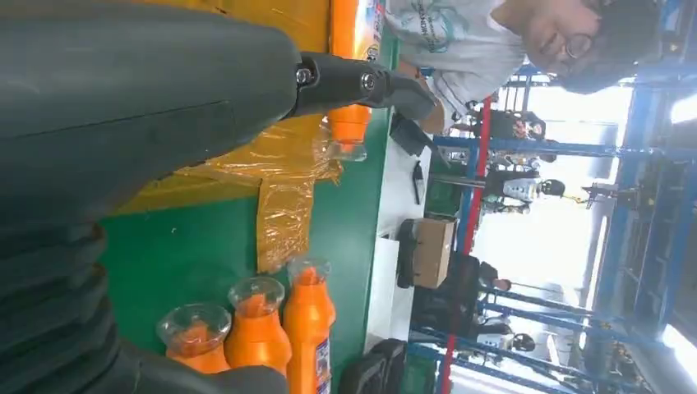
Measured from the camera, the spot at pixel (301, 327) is 447 millimeters away.
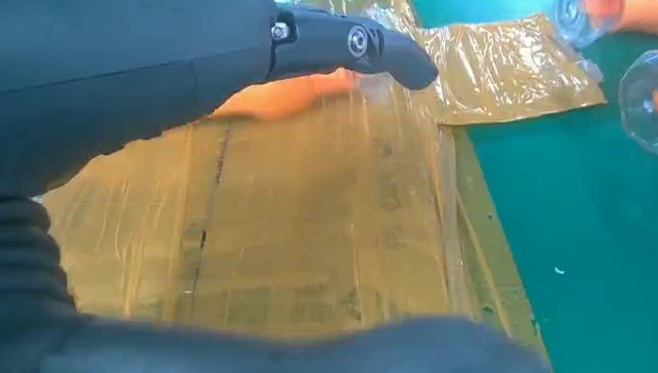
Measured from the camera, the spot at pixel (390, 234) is 241 millimeters away.
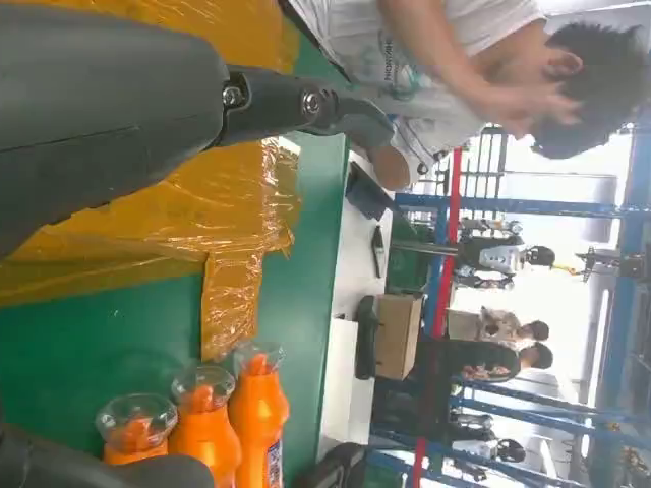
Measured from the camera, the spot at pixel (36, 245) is 263 millimeters away.
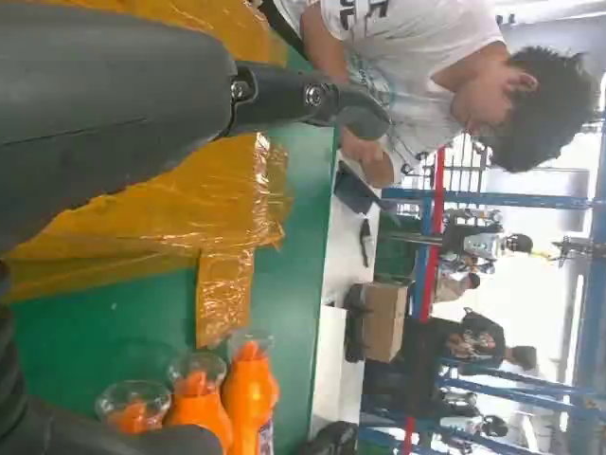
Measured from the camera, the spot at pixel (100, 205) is 320 millimeters away.
